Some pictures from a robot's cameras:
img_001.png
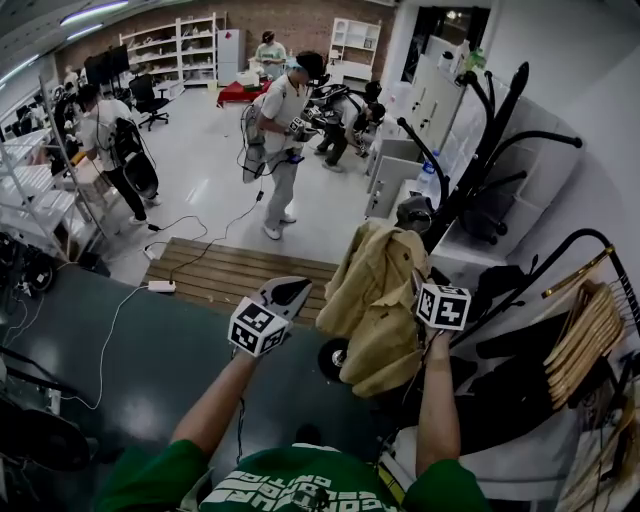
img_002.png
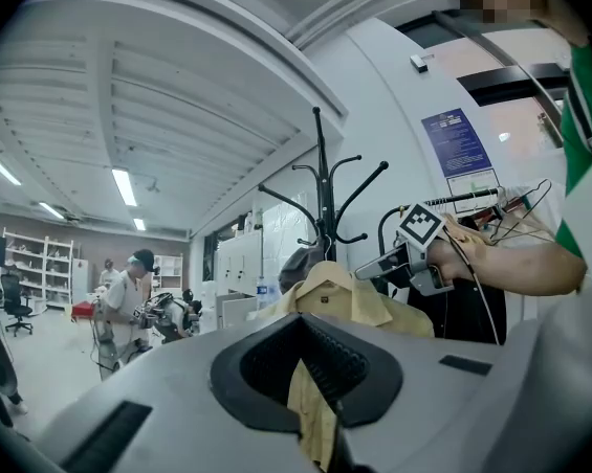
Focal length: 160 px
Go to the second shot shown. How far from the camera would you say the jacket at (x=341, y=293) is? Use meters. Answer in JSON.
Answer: {"estimate_m": 0.35}
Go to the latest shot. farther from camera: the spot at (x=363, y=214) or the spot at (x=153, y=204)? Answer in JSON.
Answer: {"estimate": "spot at (x=153, y=204)"}
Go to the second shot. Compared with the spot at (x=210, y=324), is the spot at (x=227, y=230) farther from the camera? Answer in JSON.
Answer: {"estimate": true}
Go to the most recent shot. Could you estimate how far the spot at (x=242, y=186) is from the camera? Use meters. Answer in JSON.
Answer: {"estimate_m": 2.26}
